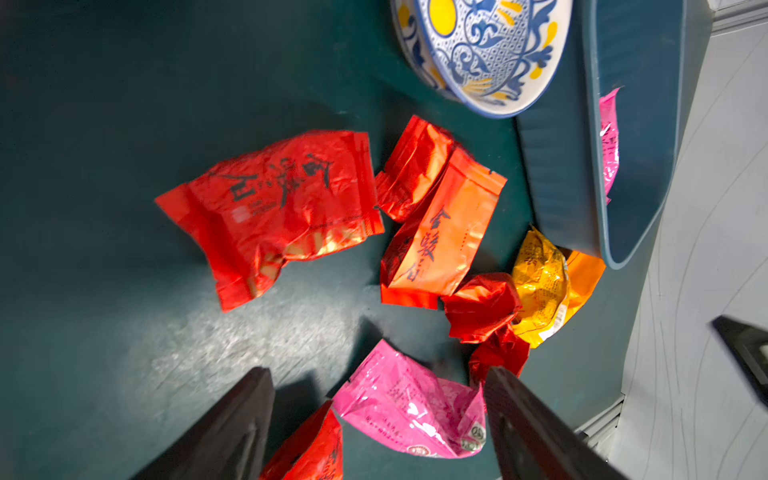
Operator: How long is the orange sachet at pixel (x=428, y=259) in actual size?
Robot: Roughly 0.086 m
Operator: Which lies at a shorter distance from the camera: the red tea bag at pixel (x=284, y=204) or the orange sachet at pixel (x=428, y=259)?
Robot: The red tea bag
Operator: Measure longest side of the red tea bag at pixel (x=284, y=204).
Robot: Roughly 0.084 m
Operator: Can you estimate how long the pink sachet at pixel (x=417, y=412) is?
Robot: Roughly 0.103 m
